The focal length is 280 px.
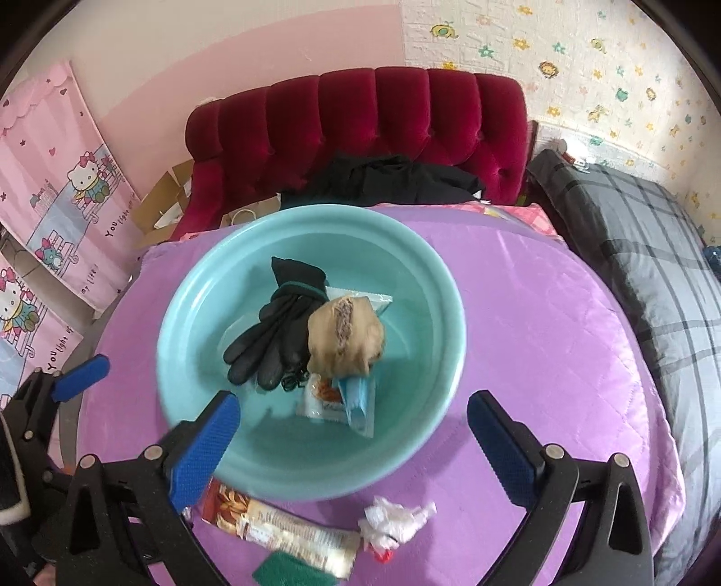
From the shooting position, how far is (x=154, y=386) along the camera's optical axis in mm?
286

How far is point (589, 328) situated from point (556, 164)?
939 mm

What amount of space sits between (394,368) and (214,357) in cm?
18.9

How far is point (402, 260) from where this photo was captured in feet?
0.82

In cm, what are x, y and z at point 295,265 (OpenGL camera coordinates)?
(-6.1, 4.8, -27.7)

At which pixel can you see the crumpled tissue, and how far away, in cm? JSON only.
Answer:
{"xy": [397, 523], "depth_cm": 16.3}

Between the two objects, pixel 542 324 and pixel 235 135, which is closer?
pixel 542 324

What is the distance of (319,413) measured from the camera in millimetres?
247

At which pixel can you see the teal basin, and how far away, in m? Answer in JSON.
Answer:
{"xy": [180, 311], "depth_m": 0.236}

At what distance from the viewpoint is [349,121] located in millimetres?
732

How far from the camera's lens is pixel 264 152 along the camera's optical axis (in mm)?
803

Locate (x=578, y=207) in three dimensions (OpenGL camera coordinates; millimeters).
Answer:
(769, 362, -673)

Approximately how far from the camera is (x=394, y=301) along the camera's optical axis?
0.933ft

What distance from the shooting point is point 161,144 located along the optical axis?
2.826 ft

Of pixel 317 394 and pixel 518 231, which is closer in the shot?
pixel 317 394

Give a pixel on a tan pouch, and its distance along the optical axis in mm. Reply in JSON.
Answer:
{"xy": [347, 338], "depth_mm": 201}

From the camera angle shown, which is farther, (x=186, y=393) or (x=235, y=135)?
(x=235, y=135)

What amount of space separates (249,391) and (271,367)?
0.287 feet

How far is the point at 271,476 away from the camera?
0.16 metres

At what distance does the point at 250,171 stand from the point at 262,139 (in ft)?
0.41
